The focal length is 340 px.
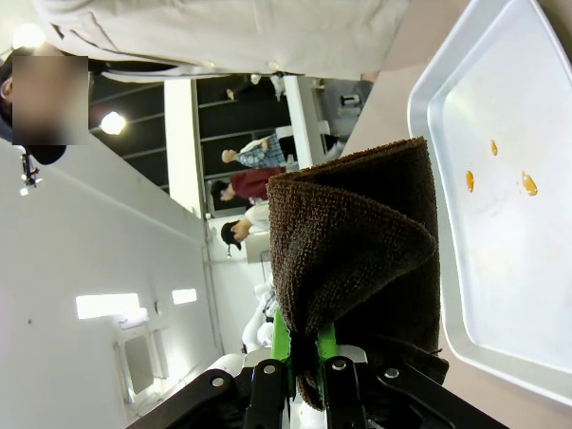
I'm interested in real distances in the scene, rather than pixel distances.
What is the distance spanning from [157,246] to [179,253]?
0.755 m

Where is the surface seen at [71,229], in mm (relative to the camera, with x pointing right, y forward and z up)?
(-1572, 2207, -97)

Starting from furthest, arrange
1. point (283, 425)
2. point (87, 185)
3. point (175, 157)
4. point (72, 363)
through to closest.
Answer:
point (175, 157) → point (87, 185) → point (72, 363) → point (283, 425)

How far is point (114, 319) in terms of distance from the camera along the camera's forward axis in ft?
8.348

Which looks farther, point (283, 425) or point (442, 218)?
point (442, 218)

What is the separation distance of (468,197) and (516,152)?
11.1cm

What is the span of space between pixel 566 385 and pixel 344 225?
0.264 m

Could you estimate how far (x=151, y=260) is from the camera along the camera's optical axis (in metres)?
3.600

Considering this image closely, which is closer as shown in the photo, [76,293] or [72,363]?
[72,363]

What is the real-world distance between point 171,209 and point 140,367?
236.5 centimetres

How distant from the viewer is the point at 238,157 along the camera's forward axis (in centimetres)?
477.6

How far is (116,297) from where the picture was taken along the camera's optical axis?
8.790ft

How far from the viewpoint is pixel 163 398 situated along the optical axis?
9.879ft

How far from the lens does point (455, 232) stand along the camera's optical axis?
41.5 cm

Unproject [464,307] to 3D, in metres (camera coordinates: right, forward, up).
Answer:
(0.234, 0.403, -0.122)

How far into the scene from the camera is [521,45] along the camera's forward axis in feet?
0.743

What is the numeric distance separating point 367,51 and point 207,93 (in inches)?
222.29

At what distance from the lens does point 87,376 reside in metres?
1.961

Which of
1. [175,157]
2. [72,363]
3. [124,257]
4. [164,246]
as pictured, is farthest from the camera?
[175,157]

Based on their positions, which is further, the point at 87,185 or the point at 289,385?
the point at 87,185

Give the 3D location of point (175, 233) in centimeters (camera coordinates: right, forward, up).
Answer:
(-150.2, 457.3, -24.7)

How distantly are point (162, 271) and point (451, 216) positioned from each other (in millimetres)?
3884

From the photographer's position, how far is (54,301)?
183.6 centimetres
